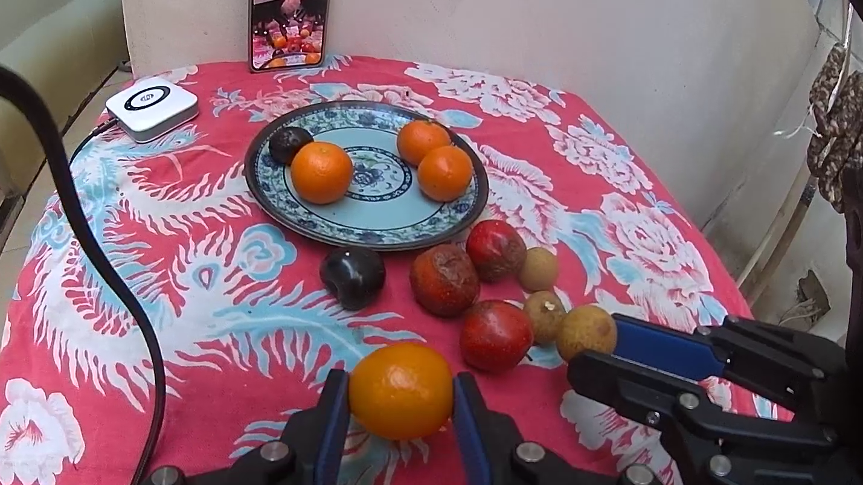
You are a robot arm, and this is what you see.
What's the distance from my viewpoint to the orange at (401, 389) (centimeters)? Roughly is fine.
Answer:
11 cm
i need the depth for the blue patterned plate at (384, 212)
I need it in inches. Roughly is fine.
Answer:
8 in
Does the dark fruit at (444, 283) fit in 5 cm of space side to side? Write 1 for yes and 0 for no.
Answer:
1
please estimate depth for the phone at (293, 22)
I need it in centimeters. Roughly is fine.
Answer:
27 cm
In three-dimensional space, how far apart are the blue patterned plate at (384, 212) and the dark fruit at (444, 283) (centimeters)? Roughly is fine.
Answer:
7 cm
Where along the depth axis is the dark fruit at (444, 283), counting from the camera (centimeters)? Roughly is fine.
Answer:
16 cm
